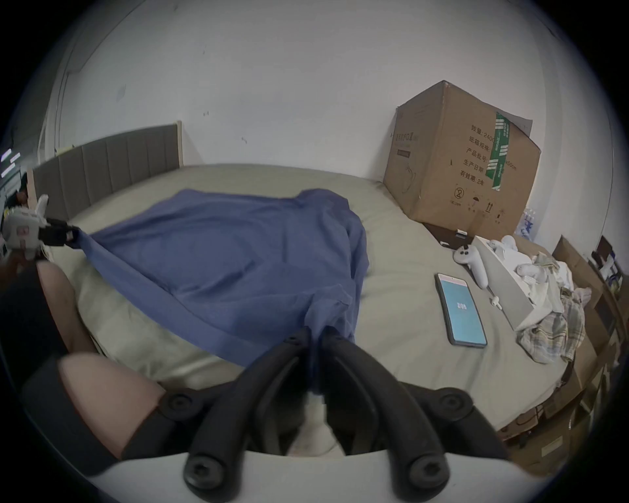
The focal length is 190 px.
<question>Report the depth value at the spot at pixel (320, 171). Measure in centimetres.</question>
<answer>106.6 centimetres</answer>
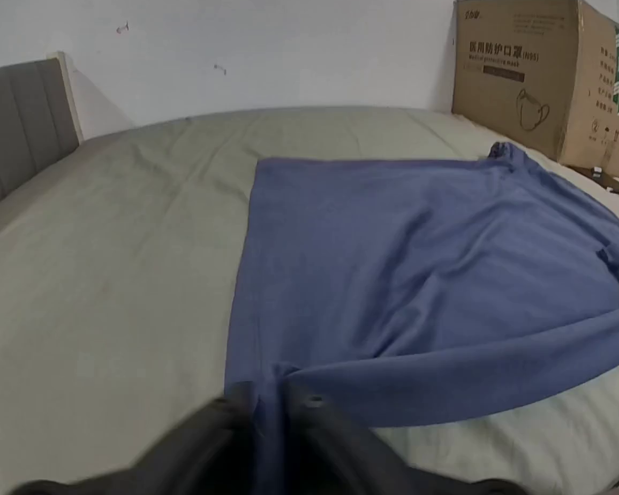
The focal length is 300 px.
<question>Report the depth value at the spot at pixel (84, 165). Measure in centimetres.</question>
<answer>59.2 centimetres</answer>
